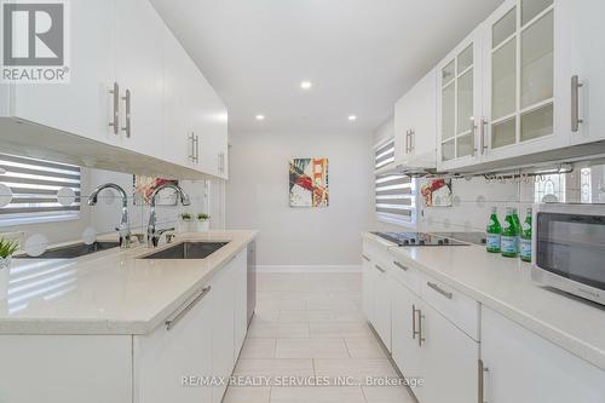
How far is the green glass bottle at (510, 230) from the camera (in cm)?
175.5
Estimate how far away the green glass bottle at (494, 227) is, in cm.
188.9
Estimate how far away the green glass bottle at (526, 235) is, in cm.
160.5
